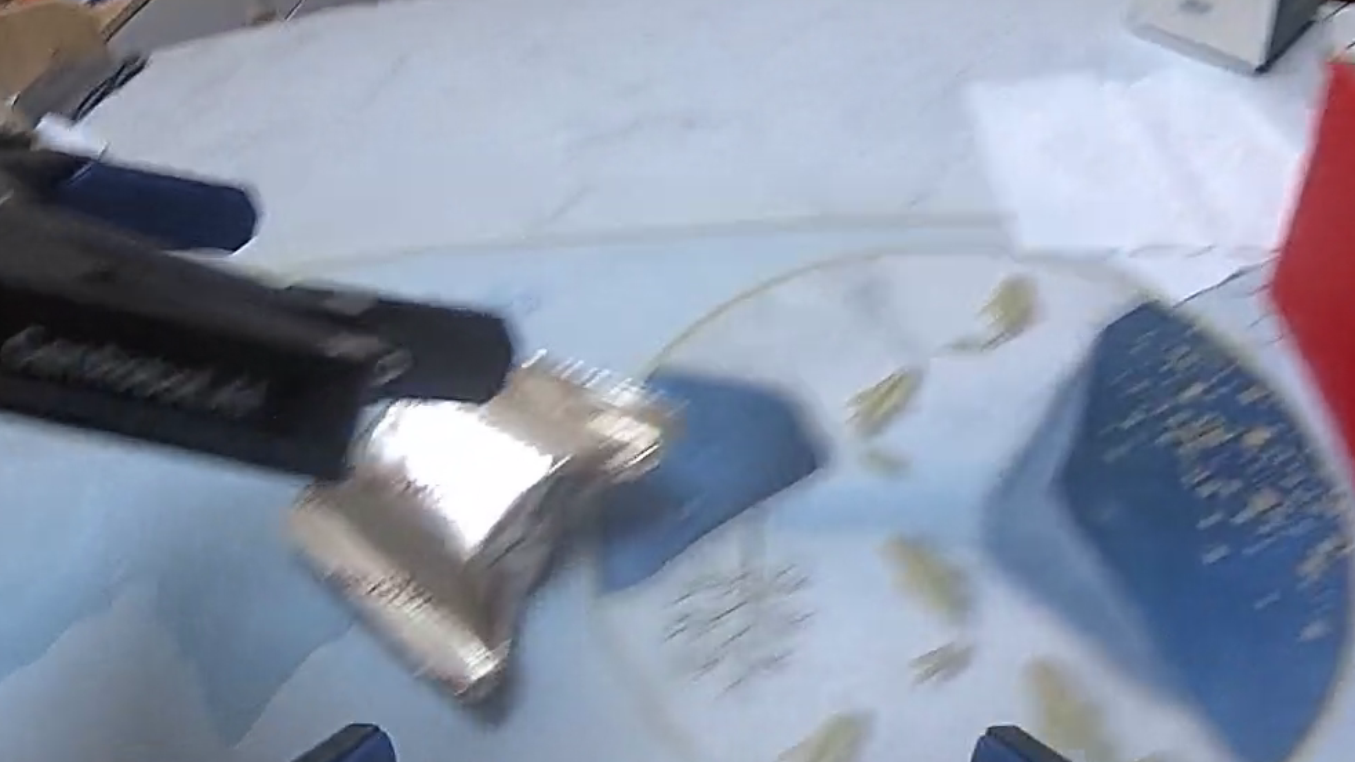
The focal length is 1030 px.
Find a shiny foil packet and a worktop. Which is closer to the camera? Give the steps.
Shiny foil packet: pixel (476, 525), depth ≈ 27.2 cm
Worktop: pixel (573, 111), depth ≈ 48.7 cm
Depths: 27.2 < 48.7
Closer: shiny foil packet
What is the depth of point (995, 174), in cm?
41.8
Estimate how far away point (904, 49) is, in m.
0.503
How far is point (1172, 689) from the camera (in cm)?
25.7
